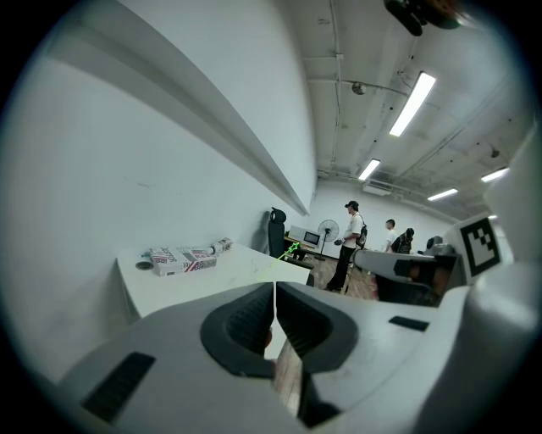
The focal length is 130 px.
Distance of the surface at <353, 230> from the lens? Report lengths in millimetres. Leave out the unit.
1883

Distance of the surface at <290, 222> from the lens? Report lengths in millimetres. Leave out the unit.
2701

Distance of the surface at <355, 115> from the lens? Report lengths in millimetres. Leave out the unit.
1852

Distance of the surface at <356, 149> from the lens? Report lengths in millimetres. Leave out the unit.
2849

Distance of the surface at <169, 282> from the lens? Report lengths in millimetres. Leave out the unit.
321

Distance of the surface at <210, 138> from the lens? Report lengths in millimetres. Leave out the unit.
572

